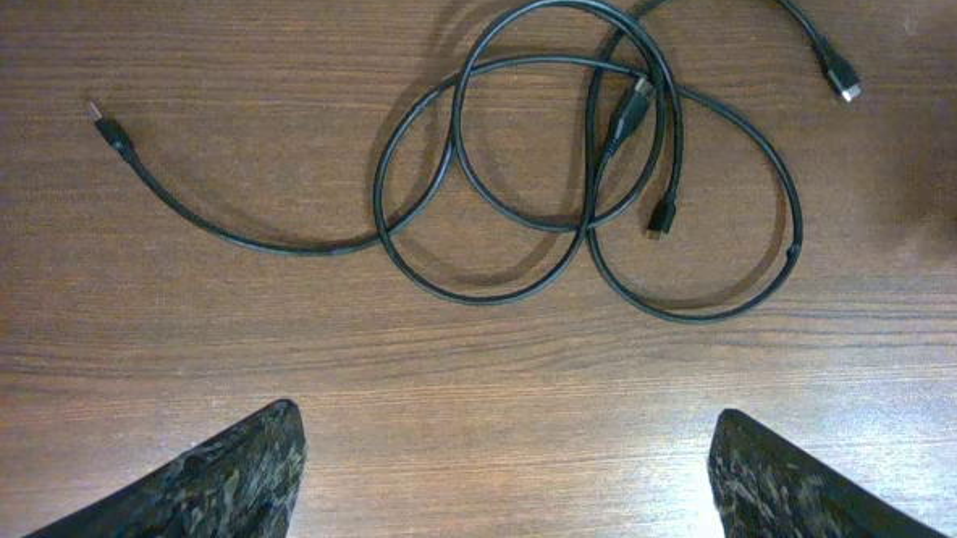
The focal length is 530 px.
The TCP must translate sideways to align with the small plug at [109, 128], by 24.9 cm left.
